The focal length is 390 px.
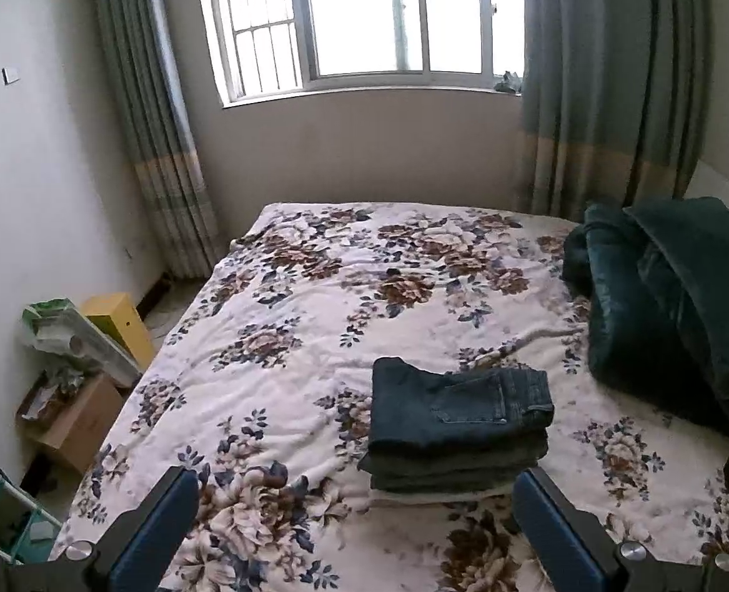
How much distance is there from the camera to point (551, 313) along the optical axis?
39.27 inches

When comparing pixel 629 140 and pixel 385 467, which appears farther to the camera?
pixel 629 140

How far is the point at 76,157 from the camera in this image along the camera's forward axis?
4.515 feet

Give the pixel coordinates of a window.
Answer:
(363, 8)

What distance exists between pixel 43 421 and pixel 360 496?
4.336 feet

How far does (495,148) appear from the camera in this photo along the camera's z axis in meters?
1.578

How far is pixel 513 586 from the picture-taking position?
1.507 ft

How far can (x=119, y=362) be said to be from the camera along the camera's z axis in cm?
139.3

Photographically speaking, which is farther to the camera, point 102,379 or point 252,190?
point 252,190

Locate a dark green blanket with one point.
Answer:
(693,320)

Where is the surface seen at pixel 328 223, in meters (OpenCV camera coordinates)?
(-0.137, -0.288, 1.488)

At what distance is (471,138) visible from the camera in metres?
1.580

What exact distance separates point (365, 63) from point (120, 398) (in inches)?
73.89

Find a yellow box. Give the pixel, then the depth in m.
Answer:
[115, 320], 1.414 m

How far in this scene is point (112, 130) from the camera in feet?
5.164

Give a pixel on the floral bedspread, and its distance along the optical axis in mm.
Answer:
[288, 383], 854 mm

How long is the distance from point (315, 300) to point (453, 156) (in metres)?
1.012

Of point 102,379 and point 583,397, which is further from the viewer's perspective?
point 102,379

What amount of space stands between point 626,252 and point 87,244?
2.178 m

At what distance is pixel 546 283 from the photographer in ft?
3.618

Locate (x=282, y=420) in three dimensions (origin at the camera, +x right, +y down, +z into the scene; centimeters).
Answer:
(-17.5, 26.0, 76.6)
